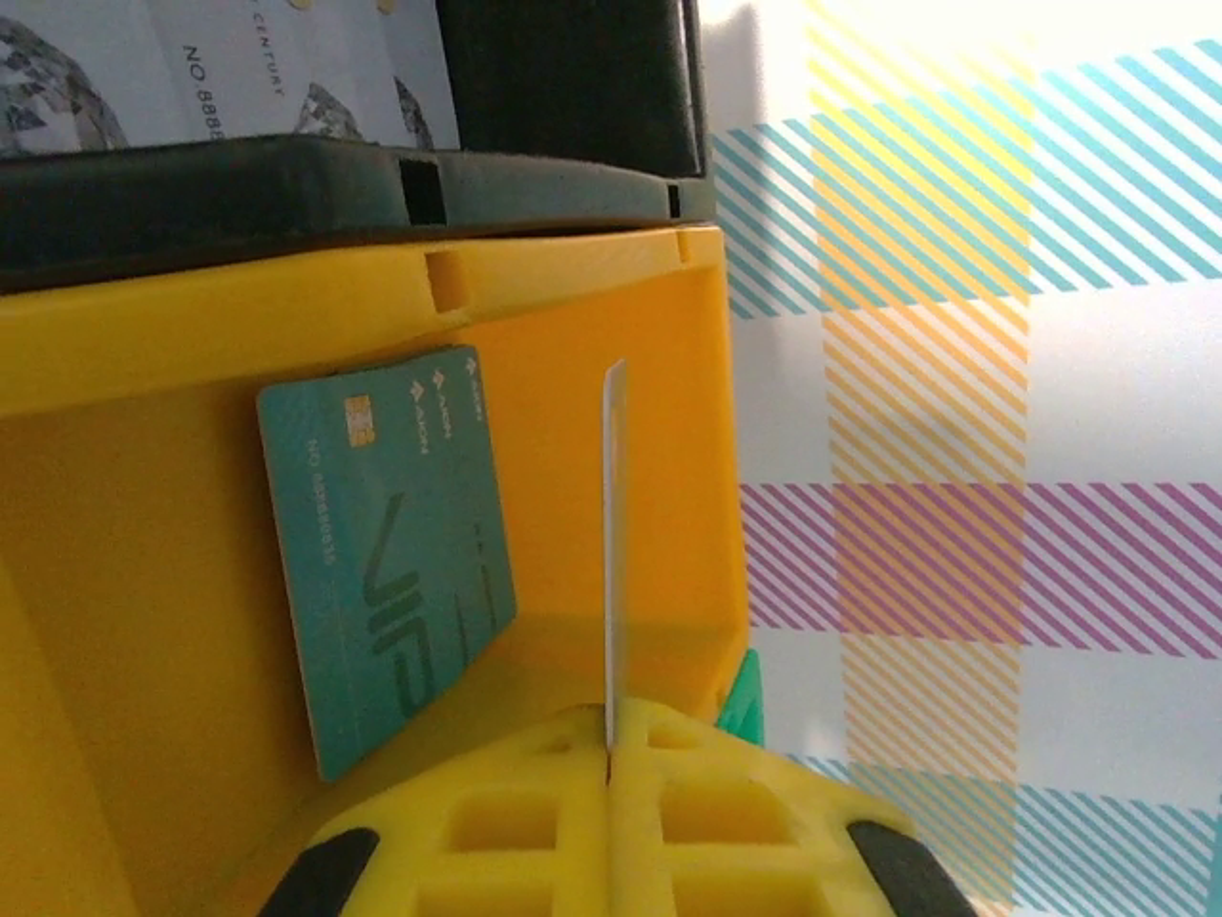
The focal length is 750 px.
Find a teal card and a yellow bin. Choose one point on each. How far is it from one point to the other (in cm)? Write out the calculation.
Teal card: at (392, 554), depth: about 17.9 cm
Yellow bin: at (115, 574), depth: about 12.4 cm
Offset in the image plane: about 3.1 cm
Depth offset = 17.9 - 12.4 = 5.5 cm
Straight-line distance = sqrt(offset in the image plane^2 + depth offset^2) = sqrt(3.1^2 + 5.5^2) = 6.3 cm
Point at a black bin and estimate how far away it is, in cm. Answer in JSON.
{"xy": [287, 191], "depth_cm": 6.8}
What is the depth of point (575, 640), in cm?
21.6
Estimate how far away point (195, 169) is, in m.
0.066
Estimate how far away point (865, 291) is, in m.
0.346
